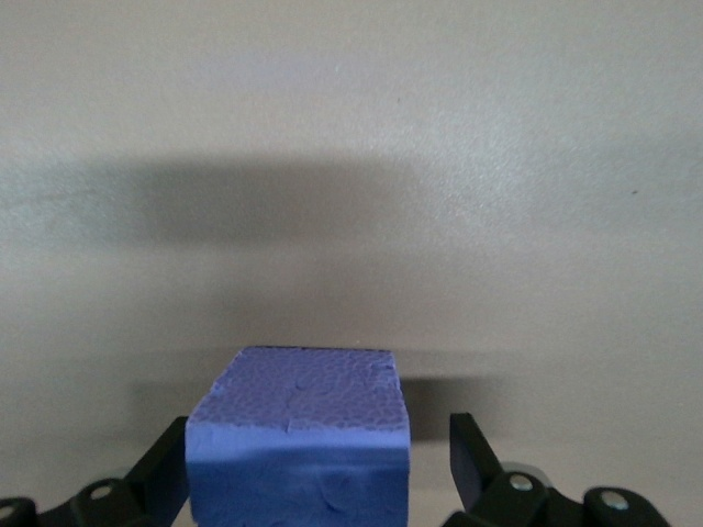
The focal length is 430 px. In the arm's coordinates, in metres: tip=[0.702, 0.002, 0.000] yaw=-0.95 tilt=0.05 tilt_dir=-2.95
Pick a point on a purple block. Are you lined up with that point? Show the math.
Purple block: pixel (299, 434)
Going straight down, the gripper lands at: (326, 419)
Error right in the image ≈ -0.003 m
Error up in the image ≈ 0.025 m, after correcting for the viewing angle (in raw pixels, the point is below the landing spot)
Image right, in the arm's axes = (cos(yaw), sin(yaw)) = (cos(-0.95), sin(-0.95)) = (0.582, -0.813)
Image up, in the arm's axes = (-sin(yaw), cos(yaw)) = (0.813, 0.582)
Move = error right * image right + error up * image up = -0.003 * (0.582, -0.813) + 0.025 * (0.813, 0.582) = (0.019, 0.017) m
New position = tip + move = (0.702, 0.002) + (0.019, 0.017) = (0.721, 0.019) m
Length of the move = sqrt(0.019^2 + 0.017^2) = 0.025 m
Lined up (within 0.02 m)? 0.025 >= 0.02, so no
